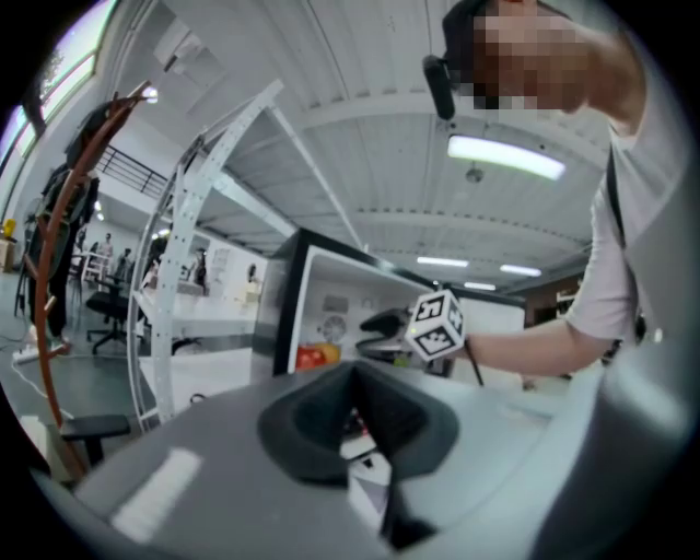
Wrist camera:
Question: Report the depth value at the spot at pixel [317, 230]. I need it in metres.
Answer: Roughly 1.61 meters.

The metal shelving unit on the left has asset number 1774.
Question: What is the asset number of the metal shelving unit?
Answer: 1774

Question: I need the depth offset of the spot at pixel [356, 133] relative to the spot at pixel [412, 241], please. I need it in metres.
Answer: Roughly -2.31 meters.

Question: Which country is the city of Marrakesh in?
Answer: Morocco

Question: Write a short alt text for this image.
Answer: Fisheye view of a person reaching toward an open appliance with a marker-covered cube by their hand in a workshop.

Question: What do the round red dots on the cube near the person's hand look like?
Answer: There are no red dots; it has black-and-white square markers.

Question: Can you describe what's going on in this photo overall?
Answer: A fisheye view shows a large indoor workspace with a high white ceiling, metal shelving and a wooden coat stand on the left. A person in a light short-sleeved top reaches toward an open box-like appliance, with a marker-covered cube by their hand. Dark gripper parts fill the bottom of the view, and other people and chairs are visible in the background.

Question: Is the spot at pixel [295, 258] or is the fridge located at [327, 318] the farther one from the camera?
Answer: The fridge located at [327, 318].

